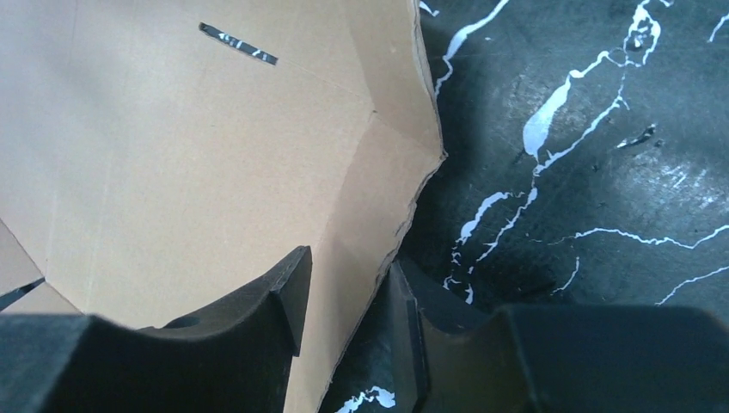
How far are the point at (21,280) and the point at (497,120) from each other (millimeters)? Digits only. 415
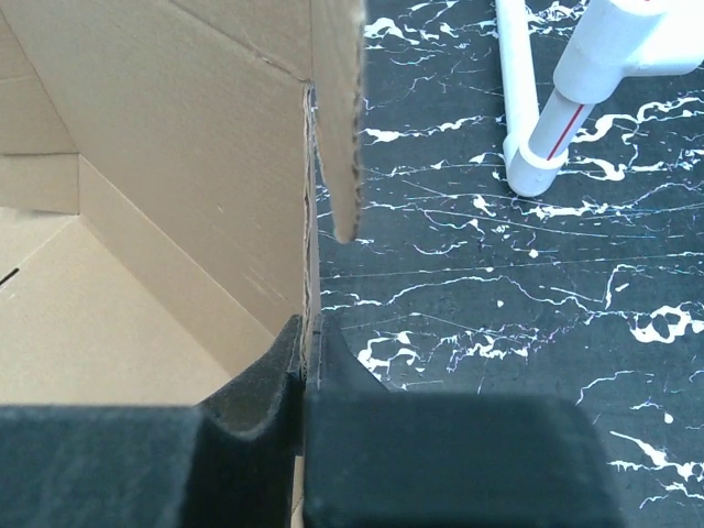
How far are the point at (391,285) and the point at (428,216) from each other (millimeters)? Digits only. 65
